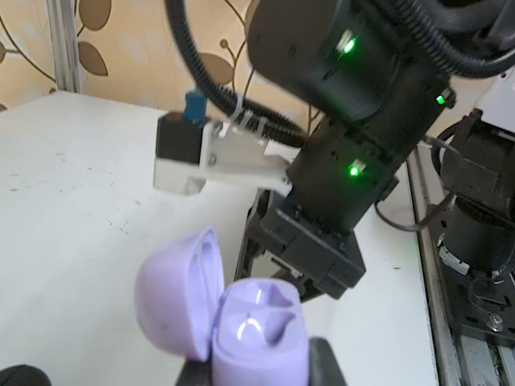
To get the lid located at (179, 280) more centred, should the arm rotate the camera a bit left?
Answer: Yes.
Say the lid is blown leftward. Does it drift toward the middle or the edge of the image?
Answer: The edge.
